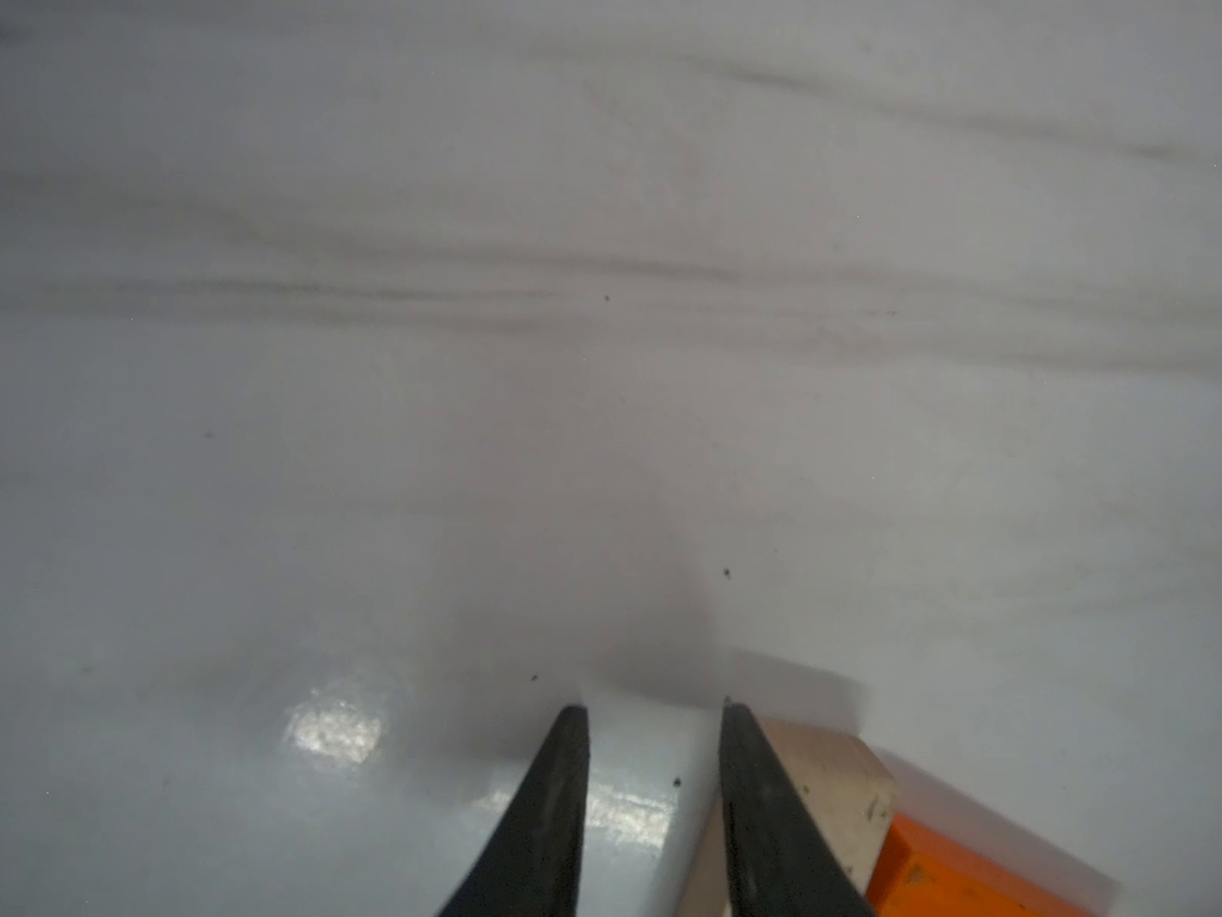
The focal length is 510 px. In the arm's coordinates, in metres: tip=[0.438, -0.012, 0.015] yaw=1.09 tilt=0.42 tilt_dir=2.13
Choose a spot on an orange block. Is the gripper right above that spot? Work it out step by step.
Orange block: at (930, 880)
Spot straight below the gripper: (650, 719)
Error right in the picture ≈ 0.054 m
Error up in the picture ≈ -0.033 m
Picture right, in the arm's axes = (cos(yaw), sin(yaw)) = (cos(1.09), sin(1.09)) = (0.462, 0.887)
Picture up, in the arm's axes = (-sin(yaw), cos(yaw)) = (-0.887, 0.462)
Move = error right * picture right + error up * picture up = 0.054 * (0.462, 0.887) + (-0.033) * (-0.887, 0.462) = (0.054, 0.033) m
Target = tip + move = (0.438, -0.012) + (0.054, 0.033) = (0.492, 0.021) m
Distance to move = sqrt(0.054^2 + 0.033^2) = 0.063 m
Lined up (within 0.02 m)? 0.063 >= 0.02, so no
